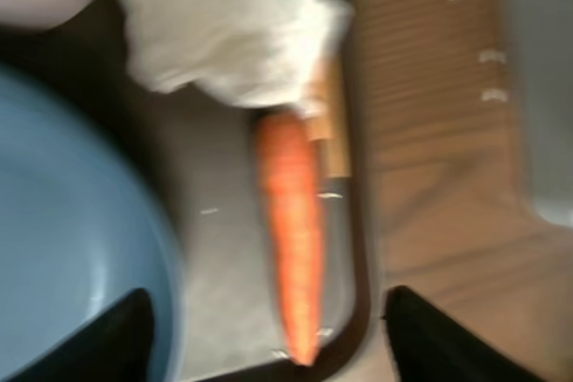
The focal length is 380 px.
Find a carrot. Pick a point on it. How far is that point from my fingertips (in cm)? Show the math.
Where the fingertips would meet: at (267, 306), depth ~ 9.5 cm
Carrot: at (284, 145), depth ~ 17.7 cm
Ahead = object depth - fingertip depth = 17.7 - 9.5 = 8.2 cm
Right of the fingertips ~ 0.7 cm
Down from the fingertips ~ -4.6 cm
Distance = sqrt(ahead**2 + right**2 + down**2) = sqrt(8.2**2 + 0.7**2 + (-4.6)**2) = 9.4 cm
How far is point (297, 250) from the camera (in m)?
0.182
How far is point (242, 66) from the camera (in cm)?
17.4
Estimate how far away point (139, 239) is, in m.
0.177
